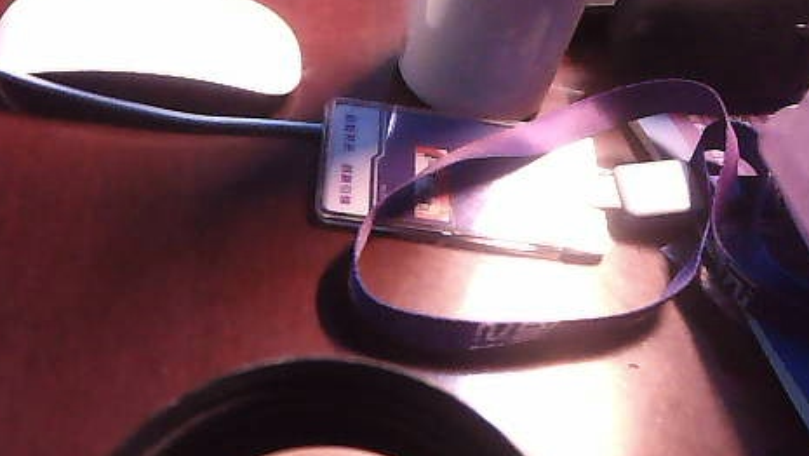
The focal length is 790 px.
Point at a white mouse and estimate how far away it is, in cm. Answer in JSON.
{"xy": [145, 33], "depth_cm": 29.6}
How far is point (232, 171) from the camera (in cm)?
28.1
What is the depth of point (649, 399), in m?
0.25
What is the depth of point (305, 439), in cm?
10.6
